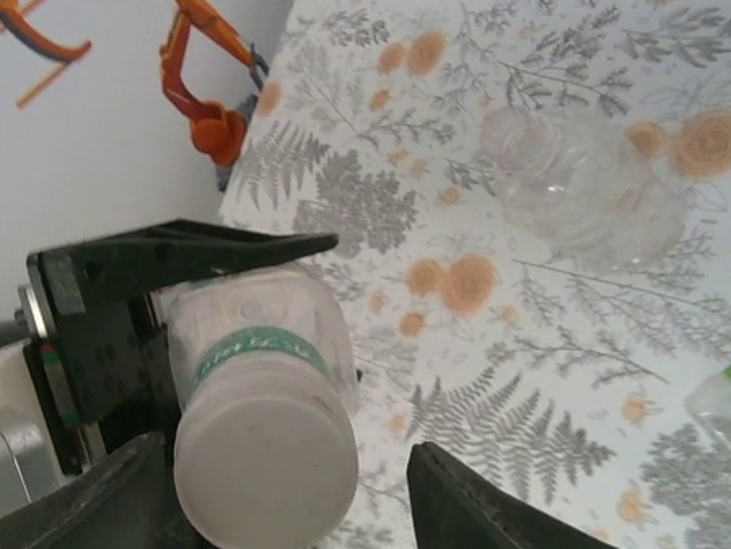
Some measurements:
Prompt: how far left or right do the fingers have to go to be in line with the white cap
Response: 0.4 centimetres to the left

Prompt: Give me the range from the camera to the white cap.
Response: around 13.3 centimetres

